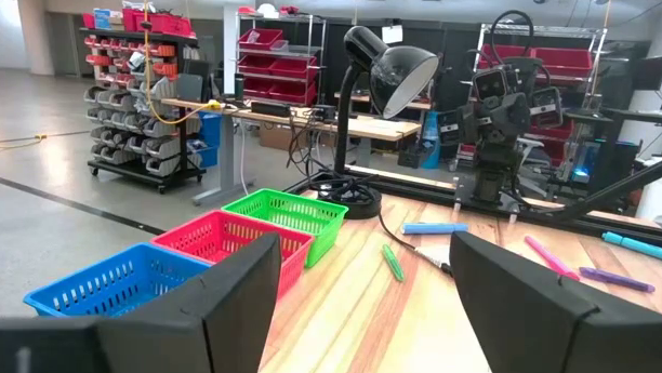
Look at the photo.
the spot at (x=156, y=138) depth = 286 centimeters
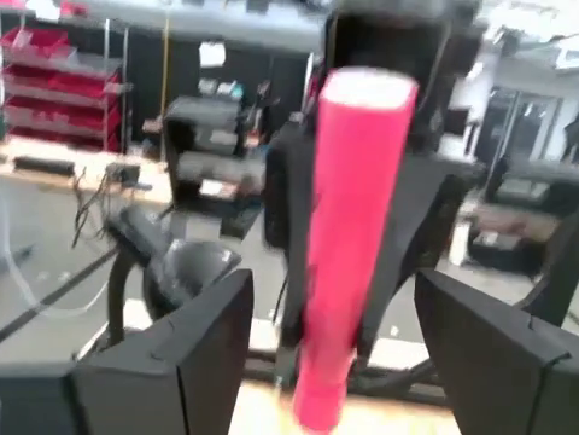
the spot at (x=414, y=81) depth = 16 centimeters
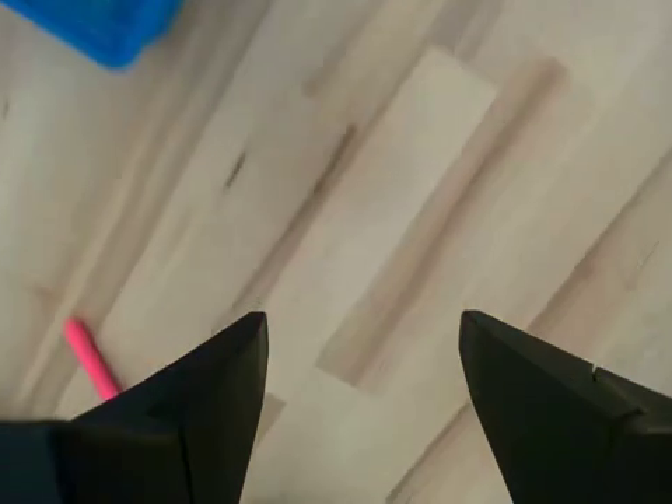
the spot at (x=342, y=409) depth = 27 centimeters
